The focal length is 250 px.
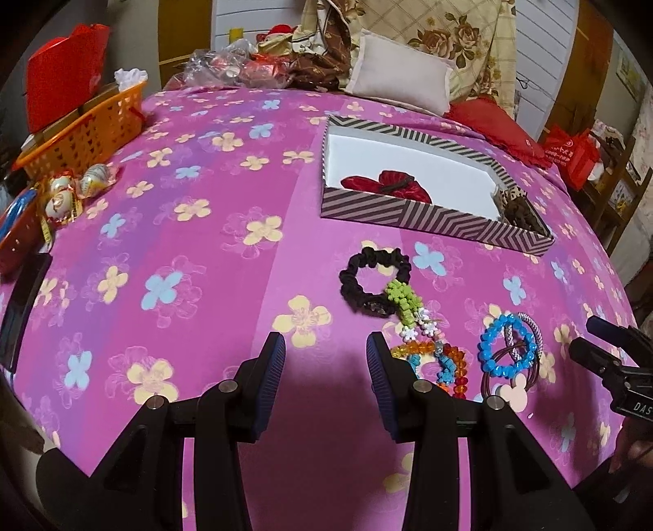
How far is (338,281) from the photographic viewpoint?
7.92 inches

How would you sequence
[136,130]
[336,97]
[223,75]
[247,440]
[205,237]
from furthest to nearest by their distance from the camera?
[223,75]
[336,97]
[136,130]
[205,237]
[247,440]

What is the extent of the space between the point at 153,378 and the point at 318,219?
0.20 metres

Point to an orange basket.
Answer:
[85, 130]

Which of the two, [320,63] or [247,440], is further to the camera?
[320,63]

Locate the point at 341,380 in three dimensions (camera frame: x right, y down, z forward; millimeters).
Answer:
(10, 69, 154)

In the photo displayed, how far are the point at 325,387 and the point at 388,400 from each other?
8.1cm

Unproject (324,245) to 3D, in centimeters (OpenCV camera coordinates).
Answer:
(-0.2, -2.6, 22.3)

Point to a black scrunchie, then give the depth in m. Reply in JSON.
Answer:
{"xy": [374, 278], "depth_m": 0.207}

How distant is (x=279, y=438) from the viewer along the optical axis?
12.7cm

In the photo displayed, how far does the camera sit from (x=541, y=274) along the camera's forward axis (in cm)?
24.6

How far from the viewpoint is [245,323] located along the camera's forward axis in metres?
0.17

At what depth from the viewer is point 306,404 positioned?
5.58 inches

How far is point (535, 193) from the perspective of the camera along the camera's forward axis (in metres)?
0.42

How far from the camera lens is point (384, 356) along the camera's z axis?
0.322ft

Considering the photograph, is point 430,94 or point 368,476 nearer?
point 368,476

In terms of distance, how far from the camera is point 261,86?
2.142 feet

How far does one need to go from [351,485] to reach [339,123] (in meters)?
0.45

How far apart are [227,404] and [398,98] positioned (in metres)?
0.98
